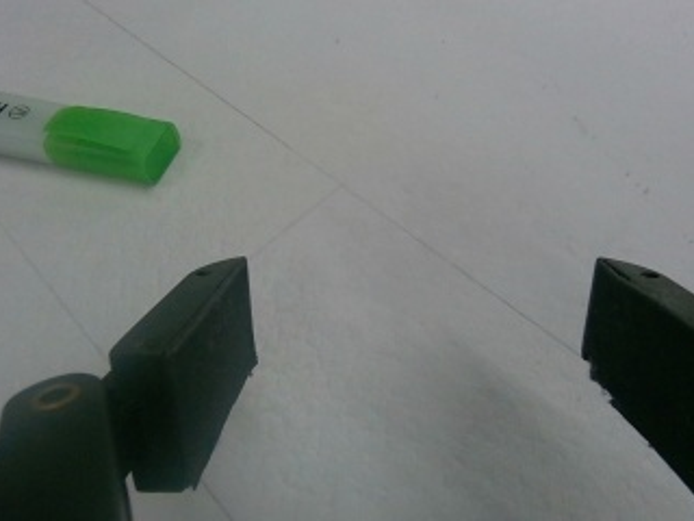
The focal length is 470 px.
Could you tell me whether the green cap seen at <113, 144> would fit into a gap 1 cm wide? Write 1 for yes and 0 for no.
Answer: 0
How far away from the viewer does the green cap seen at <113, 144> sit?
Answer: around 0.161 m
